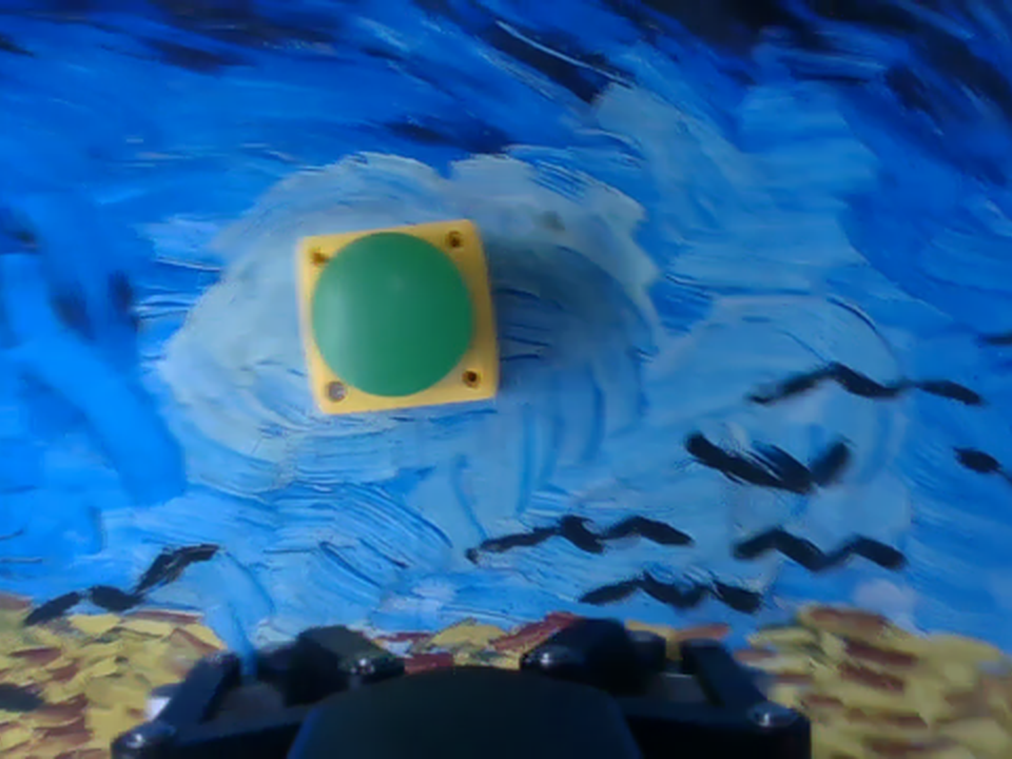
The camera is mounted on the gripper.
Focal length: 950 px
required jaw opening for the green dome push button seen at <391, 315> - 56 mm
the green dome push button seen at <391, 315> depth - 325 mm
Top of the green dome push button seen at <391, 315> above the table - 86 mm
